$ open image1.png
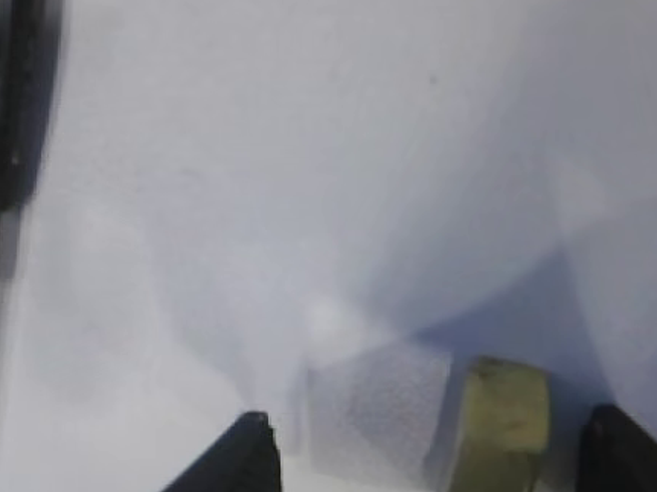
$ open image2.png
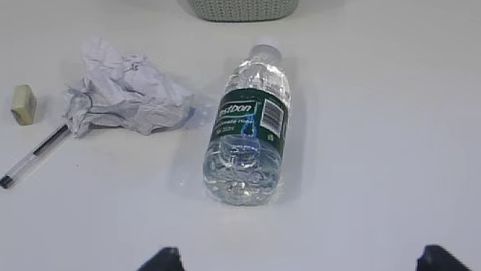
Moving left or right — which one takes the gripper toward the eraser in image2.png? left
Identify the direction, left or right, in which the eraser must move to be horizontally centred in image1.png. left
